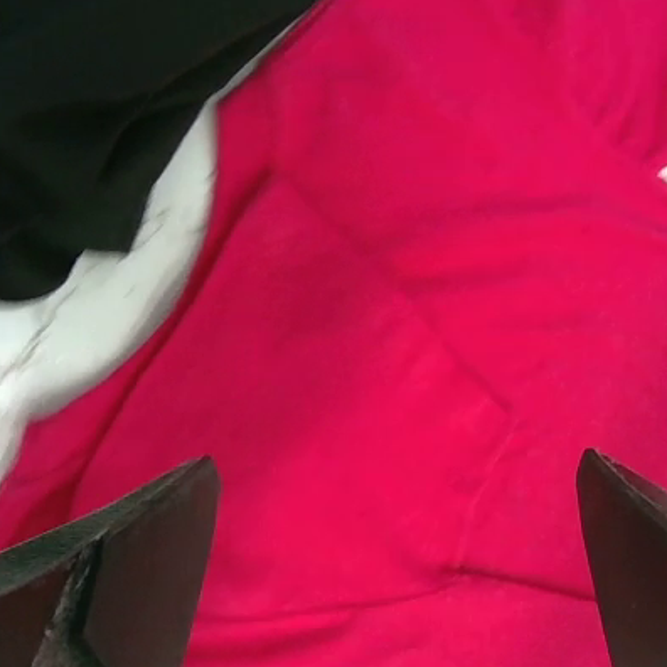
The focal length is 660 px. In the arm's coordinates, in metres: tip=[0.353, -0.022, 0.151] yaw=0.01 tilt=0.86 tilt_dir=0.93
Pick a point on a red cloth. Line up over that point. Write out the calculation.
Red cloth: at (453, 288)
Where the gripper would land: (198, 372)
Gap right in the picture ~ 0.126 m
Gap up in the picture ~ 0.026 m
Picture right, in the arm's axes = (cos(yaw), sin(yaw)) = (cos(0.01), sin(0.01)) = (1.000, 0.010)
Picture up, in the arm's axes = (-sin(yaw), cos(yaw)) = (-0.010, 1.000)
Move = gap right * picture right + gap up * picture up = 0.126 * (1.000, 0.010) + 0.026 * (-0.010, 1.000) = (0.126, 0.027) m
New position = tip + move = (0.353, -0.022) + (0.126, 0.027) = (0.479, 0.005) m
Distance to move = sqrt(0.126**2 + 0.027**2) = 0.129 m
Already lined up (within 0.02 m)? 0.129 >= 0.02, so no
